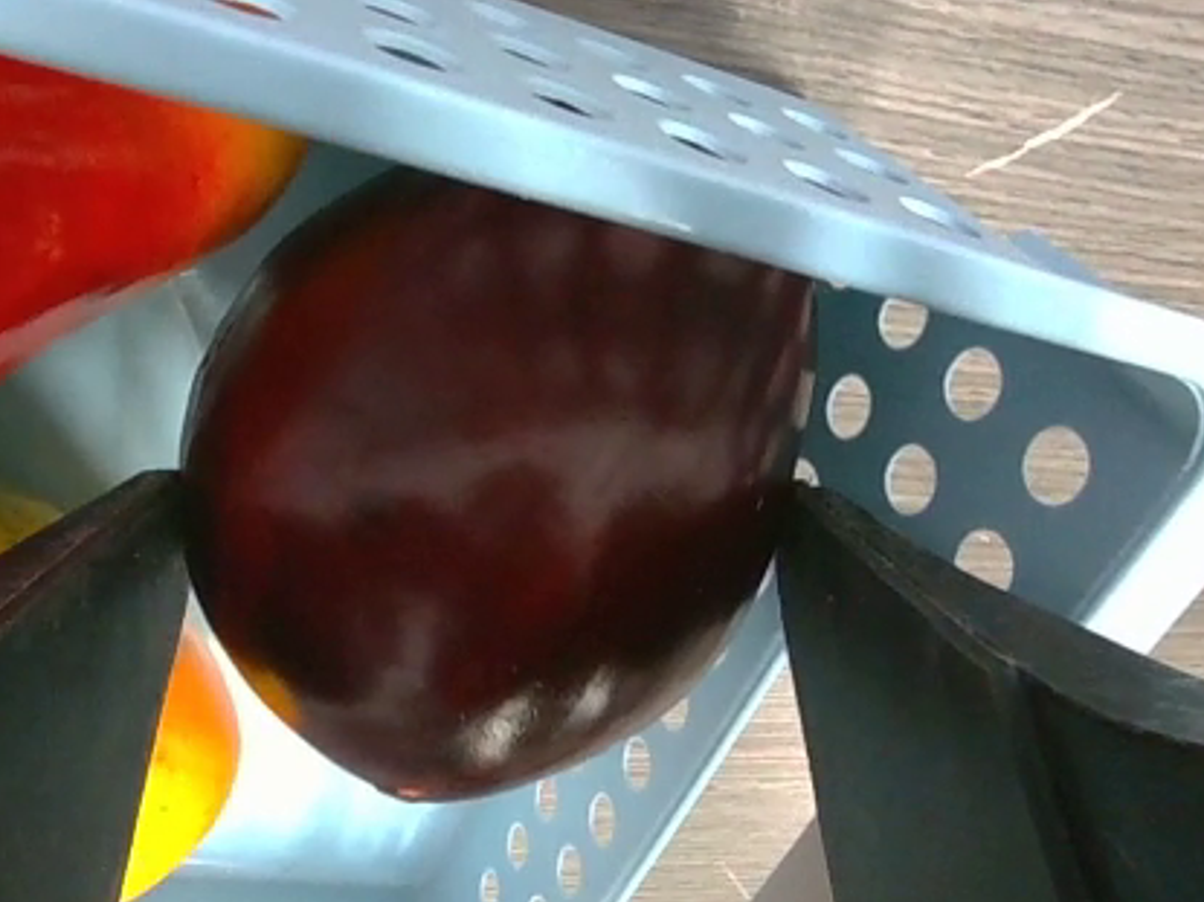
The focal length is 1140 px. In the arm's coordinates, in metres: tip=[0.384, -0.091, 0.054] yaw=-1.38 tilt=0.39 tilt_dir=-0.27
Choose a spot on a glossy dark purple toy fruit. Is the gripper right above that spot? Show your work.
Glossy dark purple toy fruit: pixel (488, 442)
Where the gripper would land: (477, 497)
Gap right in the image ≈ -0.003 m
Gap up in the image ≈ 0.026 m
Image right, in the arm's axes = (cos(yaw), sin(yaw)) = (cos(-1.38), sin(-1.38)) = (0.190, -0.982)
Image up, in the arm's axes = (-sin(yaw), cos(yaw)) = (0.982, 0.190)
Move = gap right × image right + gap up × image up = -0.003 × (0.190, -0.982) + 0.026 × (0.982, 0.190) = (0.025, 0.008) m
Target = tip + move = (0.384, -0.091) + (0.025, 0.008) = (0.409, -0.083) m
Length of the move = √(0.025² + 0.008²) = 0.026 m
Lined up (within 0.02 m)? 0.026 ≥ 0.02, so no
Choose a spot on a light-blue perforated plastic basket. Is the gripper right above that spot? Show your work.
Light-blue perforated plastic basket: pixel (1069, 436)
Where the gripper would land: (477, 497)
Gap right in the image ≈ 0.059 m
Gap up in the image ≈ 0.023 m
Image right, in the arm's axes = (cos(yaw), sin(yaw)) = (cos(-1.38), sin(-1.38)) = (0.190, -0.982)
Image up, in the arm's axes = (-sin(yaw), cos(yaw)) = (0.982, 0.190)
Move = gap right × image right + gap up × image up = 0.059 × (0.190, -0.982) + 0.023 × (0.982, 0.190) = (0.034, -0.054) m
Target = tip + move = (0.384, -0.091) + (0.034, -0.054) = (0.418, -0.145) m
Length of the move = √(0.034² + (-0.054)²) = 0.064 m
Lined up (within 0.02 m)? 0.064 ≥ 0.02, so no
